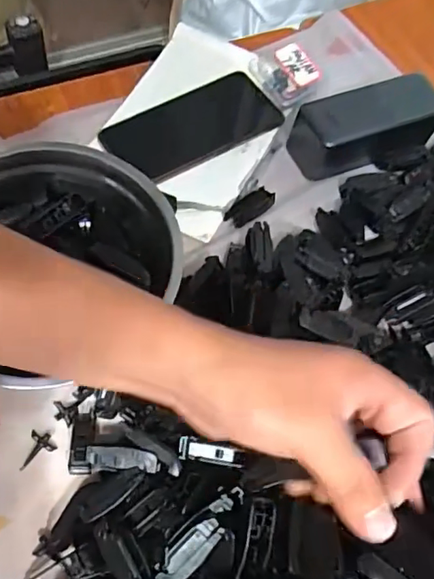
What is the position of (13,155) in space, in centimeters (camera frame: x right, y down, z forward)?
(-16.5, -10.8, 41.9)

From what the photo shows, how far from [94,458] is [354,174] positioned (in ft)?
1.12

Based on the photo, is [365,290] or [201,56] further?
[201,56]

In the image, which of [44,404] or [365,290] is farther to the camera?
[365,290]

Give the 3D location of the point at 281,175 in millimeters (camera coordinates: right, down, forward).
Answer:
(57, -104, 512)

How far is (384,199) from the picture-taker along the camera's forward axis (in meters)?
0.50

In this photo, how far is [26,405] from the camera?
1.214 ft

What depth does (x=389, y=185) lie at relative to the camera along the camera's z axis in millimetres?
502

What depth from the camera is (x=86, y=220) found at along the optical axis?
42.4 cm

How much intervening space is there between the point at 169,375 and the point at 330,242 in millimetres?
266

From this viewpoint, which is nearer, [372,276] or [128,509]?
[128,509]

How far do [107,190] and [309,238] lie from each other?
17.5 centimetres

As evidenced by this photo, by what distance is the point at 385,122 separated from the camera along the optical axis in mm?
488

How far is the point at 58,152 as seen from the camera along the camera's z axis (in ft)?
1.39

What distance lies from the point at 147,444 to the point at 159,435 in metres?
0.01

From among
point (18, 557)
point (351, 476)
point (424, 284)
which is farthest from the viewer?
point (424, 284)

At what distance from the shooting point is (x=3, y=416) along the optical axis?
0.37 metres

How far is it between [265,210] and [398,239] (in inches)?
4.45

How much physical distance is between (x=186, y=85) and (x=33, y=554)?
1.417ft

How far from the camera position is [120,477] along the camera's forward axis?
34.3 cm

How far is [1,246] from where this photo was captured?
272mm

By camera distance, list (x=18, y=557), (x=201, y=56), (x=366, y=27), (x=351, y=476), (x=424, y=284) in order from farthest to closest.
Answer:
(x=366, y=27) → (x=201, y=56) → (x=424, y=284) → (x=18, y=557) → (x=351, y=476)

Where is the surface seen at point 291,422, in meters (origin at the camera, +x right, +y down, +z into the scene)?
(0.030, 0.056, 0.221)
